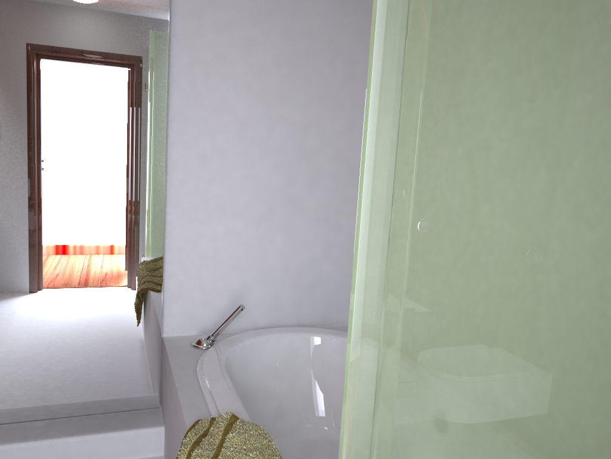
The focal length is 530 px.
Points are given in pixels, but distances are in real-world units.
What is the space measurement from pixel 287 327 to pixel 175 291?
1.76 feet

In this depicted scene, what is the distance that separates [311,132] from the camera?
2415mm

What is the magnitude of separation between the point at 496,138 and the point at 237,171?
1971 mm

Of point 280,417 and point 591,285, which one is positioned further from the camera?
point 280,417

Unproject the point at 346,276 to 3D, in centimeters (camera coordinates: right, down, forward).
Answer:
(20, 23, 259)

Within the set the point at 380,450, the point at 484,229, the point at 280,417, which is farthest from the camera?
the point at 280,417

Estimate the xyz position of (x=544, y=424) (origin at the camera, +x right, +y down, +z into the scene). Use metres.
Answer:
(0.17, 0.13, 0.37)

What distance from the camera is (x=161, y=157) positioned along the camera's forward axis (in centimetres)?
219

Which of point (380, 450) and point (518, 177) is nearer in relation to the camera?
point (518, 177)

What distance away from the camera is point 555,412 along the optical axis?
0.36m

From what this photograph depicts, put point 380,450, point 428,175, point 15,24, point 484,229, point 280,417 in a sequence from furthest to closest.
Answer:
1. point 280,417
2. point 15,24
3. point 380,450
4. point 428,175
5. point 484,229

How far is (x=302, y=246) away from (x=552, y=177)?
2.14m

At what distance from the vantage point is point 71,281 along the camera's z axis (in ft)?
7.03

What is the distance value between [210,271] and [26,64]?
1082mm

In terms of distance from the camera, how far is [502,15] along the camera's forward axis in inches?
16.1

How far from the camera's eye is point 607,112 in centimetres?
32

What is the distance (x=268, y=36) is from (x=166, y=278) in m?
1.13

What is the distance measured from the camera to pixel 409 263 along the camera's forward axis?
1.75 feet

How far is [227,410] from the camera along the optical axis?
5.35 feet

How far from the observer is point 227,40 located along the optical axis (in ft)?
7.30

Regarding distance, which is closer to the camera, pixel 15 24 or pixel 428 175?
pixel 428 175

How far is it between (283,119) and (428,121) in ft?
6.27

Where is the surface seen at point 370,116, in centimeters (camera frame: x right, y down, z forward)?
(7, -12, 55)
